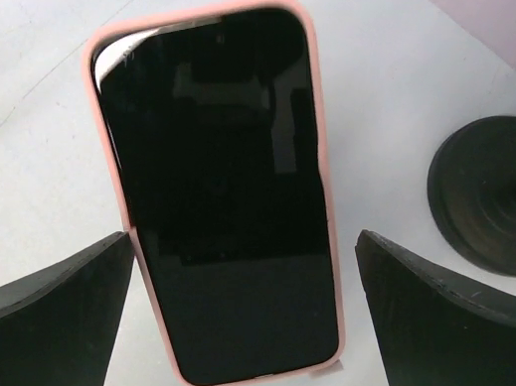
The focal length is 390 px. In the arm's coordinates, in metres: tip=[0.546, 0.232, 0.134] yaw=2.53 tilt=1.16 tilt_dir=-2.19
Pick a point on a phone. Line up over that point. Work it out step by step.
Phone: pixel (217, 182)
Going straight down, the gripper lands at: (243, 239)
Error right in the picture ≈ -0.010 m
Error up in the picture ≈ 0.019 m
Picture right, in the arm's axes = (cos(yaw), sin(yaw)) = (cos(2.53), sin(2.53)) = (-0.819, 0.574)
Picture up, in the arm's axes = (-sin(yaw), cos(yaw)) = (-0.574, -0.819)
Move = error right × picture right + error up × picture up = -0.010 × (-0.819, 0.574) + 0.019 × (-0.574, -0.819) = (-0.003, -0.021) m
Target = tip + move = (0.546, 0.232) + (-0.003, -0.021) = (0.543, 0.211) m
Length of the move = √((-0.003)² + (-0.021)²) = 0.021 m
Lined up before moving (within 0.02 m)? 0.021 ≥ 0.02, so no
